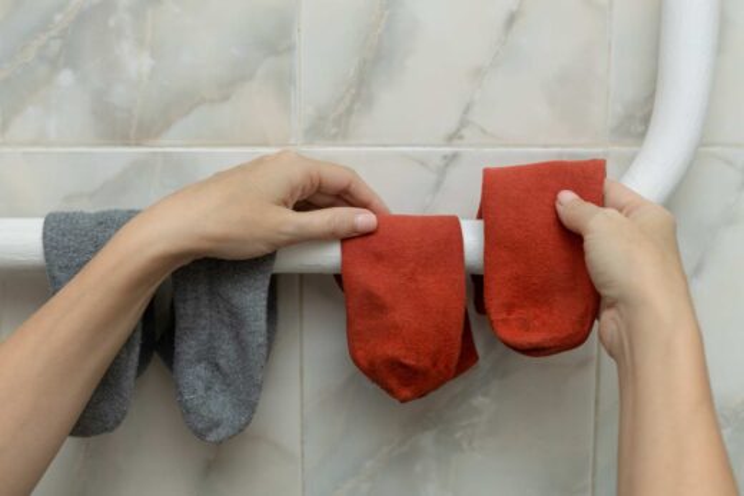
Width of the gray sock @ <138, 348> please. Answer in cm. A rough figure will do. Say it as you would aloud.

seven centimetres

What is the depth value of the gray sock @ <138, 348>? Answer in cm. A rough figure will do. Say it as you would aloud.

sixty-nine centimetres

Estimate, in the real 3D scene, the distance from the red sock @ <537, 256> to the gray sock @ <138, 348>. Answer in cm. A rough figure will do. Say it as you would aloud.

twenty-seven centimetres

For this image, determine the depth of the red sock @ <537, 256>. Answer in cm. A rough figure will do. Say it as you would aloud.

sixty-six centimetres

